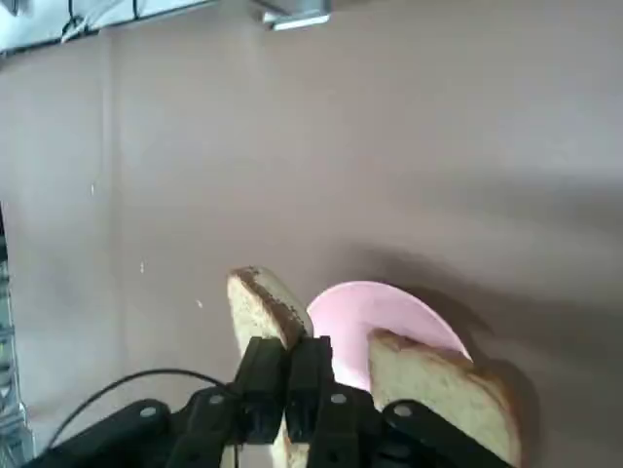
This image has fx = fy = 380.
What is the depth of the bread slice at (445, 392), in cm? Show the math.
Real size ≈ 12.6 cm
Endpoints: (370, 360), (516, 422)
Size in the image = √((516 - 370)² + (422 - 360)²) = 159 px
Depth = focal length · real size / size in the image = 380 · 12.6 / 159 = 30.1 cm
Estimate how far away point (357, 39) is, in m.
0.35
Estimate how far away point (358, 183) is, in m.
0.37
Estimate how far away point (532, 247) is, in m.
0.28
